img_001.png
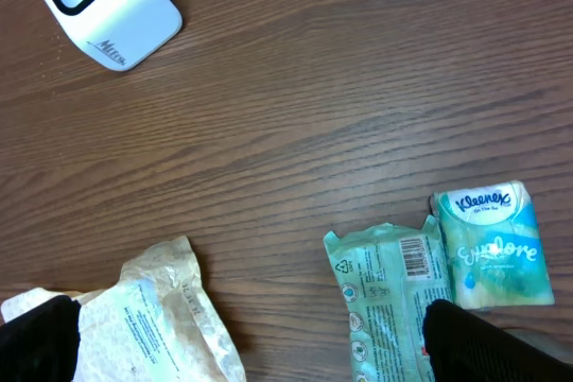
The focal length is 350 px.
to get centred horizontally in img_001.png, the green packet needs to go left.
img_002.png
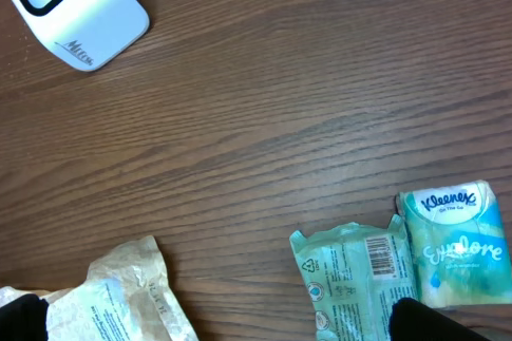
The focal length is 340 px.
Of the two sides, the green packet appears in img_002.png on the right.
